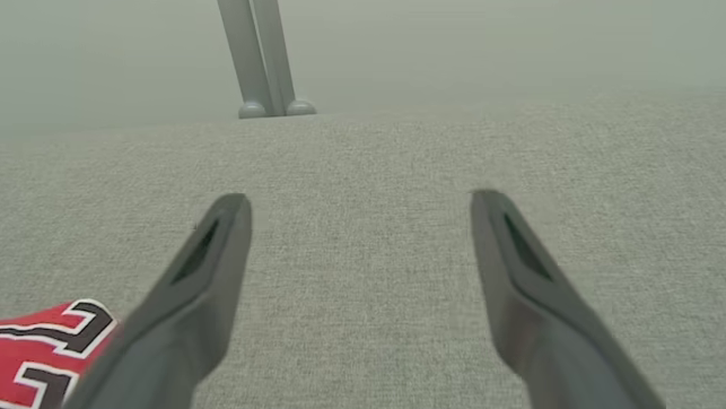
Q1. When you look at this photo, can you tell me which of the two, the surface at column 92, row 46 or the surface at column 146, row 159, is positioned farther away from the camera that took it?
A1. the surface at column 92, row 46

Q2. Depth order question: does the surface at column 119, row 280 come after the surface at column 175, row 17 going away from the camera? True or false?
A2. false

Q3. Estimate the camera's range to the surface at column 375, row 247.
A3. about 11.7 inches

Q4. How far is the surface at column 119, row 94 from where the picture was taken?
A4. about 30.1 inches

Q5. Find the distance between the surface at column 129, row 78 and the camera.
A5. about 29.4 inches

